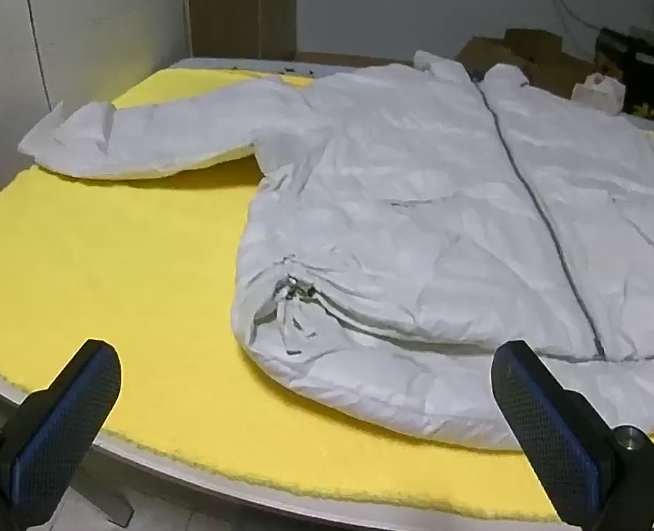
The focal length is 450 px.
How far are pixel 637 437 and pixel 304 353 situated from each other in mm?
214

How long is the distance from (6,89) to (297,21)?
1740 mm

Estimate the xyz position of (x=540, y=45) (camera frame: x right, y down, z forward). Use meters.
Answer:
(0.921, -0.898, 1.556)

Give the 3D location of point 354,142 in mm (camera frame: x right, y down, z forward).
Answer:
(33, -148, 521)

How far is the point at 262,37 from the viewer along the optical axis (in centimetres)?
157.0

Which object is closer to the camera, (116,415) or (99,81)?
(116,415)

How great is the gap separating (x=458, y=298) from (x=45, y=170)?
551 mm

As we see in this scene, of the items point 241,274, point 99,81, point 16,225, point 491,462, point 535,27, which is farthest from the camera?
point 535,27

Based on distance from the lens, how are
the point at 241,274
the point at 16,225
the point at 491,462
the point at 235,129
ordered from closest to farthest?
the point at 491,462
the point at 241,274
the point at 16,225
the point at 235,129

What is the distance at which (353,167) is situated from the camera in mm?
483

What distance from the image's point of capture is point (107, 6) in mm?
654

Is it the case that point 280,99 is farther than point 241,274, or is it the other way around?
point 280,99

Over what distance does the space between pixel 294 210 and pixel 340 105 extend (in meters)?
0.272

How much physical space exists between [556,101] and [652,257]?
17.47 inches

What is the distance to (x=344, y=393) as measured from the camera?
258mm

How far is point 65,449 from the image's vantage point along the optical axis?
0.252 ft

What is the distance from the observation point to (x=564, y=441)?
0.075 metres

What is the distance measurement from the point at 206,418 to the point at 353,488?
0.108 m

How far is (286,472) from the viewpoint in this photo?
25.9 centimetres

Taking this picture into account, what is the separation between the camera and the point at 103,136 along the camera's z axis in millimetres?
561

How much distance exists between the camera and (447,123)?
0.577 m

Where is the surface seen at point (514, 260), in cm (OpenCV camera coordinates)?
(15.5, -0.2, 34.6)

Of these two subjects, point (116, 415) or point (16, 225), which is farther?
point (16, 225)
